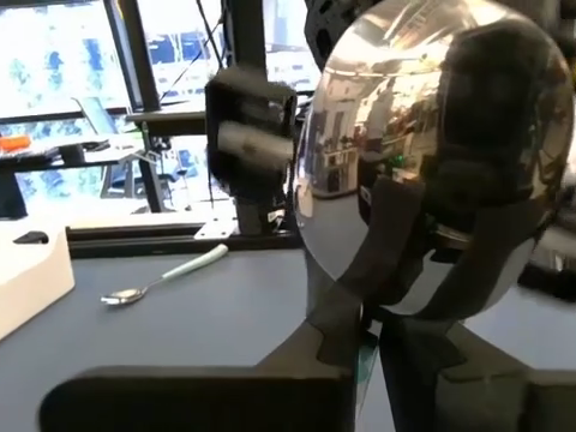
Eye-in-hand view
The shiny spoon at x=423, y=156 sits 0.06 metres from the camera.
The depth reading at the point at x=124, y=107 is 3.18 metres.
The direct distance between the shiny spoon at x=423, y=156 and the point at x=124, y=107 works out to 3.48 metres.
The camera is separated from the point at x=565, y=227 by 0.12 metres.
